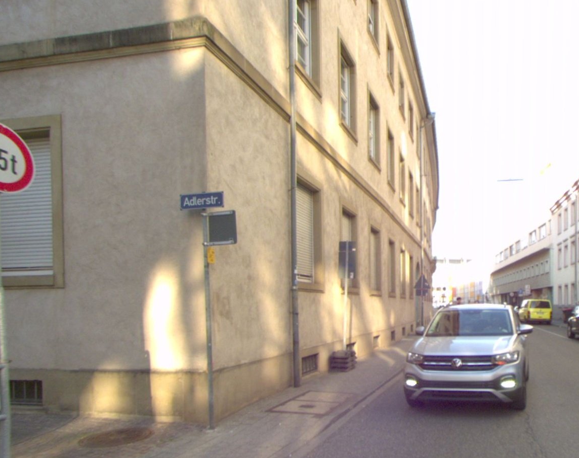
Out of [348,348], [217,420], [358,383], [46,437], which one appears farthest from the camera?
[348,348]

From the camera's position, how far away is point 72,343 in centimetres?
720

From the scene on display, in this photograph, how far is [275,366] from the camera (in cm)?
792

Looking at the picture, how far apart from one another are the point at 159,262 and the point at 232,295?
100 centimetres

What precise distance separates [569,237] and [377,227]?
24.6 m

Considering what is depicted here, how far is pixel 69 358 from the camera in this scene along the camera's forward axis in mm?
7191

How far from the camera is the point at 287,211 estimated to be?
8.93 meters

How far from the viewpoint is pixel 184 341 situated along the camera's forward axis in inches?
253

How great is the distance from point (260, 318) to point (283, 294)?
3.06 ft

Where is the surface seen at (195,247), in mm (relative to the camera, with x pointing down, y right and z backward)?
(273, -1129, -6512)

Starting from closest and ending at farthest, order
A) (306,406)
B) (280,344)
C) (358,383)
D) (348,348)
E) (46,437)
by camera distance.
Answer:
(46,437) → (306,406) → (280,344) → (358,383) → (348,348)

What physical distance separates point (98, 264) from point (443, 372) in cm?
486

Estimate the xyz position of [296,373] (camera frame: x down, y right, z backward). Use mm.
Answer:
(2597, 133, -8346)

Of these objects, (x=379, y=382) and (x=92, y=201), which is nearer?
(x=92, y=201)

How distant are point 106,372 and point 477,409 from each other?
5.06 meters

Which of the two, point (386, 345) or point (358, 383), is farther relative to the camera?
point (386, 345)

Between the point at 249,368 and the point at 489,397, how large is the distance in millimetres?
3652

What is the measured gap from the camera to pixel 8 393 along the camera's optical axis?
25.1 feet

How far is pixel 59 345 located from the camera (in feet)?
23.8

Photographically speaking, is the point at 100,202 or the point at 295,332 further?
the point at 295,332

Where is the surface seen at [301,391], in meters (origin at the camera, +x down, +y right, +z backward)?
(3.07, 0.23, -8.68)

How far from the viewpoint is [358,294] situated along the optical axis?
1275cm

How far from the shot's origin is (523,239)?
49.1m
